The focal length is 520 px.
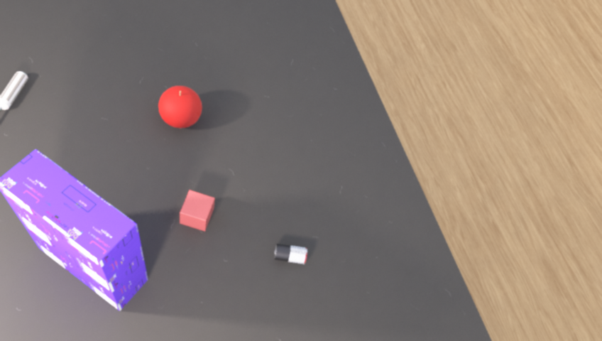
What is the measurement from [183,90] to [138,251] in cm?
32.8

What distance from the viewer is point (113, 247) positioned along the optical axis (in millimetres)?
592

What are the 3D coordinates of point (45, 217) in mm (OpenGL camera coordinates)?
(-293, -54, -592)

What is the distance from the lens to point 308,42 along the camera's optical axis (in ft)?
3.606

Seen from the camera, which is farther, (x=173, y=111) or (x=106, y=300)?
(x=173, y=111)

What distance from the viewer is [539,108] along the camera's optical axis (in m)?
2.015

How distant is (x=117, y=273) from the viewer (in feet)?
2.152

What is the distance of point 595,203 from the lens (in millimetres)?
1835

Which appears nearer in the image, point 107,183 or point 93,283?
point 93,283

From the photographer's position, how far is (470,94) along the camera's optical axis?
1981 millimetres

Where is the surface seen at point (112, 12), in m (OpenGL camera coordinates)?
(-0.378, 0.317, -1.038)

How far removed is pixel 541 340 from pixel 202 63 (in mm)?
1269

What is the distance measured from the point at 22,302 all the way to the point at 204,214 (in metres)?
0.284

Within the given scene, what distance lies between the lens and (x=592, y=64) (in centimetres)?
220.5

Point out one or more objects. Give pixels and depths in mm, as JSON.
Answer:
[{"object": "box", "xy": [77, 228], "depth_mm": 593}, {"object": "cube", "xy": [196, 210], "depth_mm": 818}, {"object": "battery", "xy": [290, 253], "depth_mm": 831}]

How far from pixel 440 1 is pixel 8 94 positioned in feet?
6.002

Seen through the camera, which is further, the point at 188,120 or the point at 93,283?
the point at 188,120

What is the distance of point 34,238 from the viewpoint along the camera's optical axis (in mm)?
740
